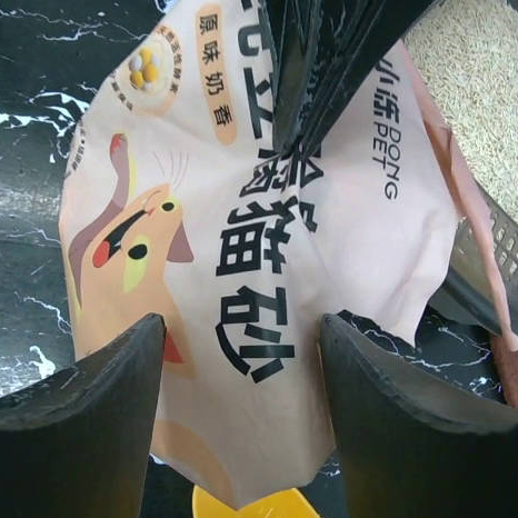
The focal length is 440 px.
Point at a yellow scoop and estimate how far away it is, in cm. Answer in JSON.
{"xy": [256, 517], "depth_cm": 27.6}
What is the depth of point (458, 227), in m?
0.282
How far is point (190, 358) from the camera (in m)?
0.144
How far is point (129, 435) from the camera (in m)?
0.104
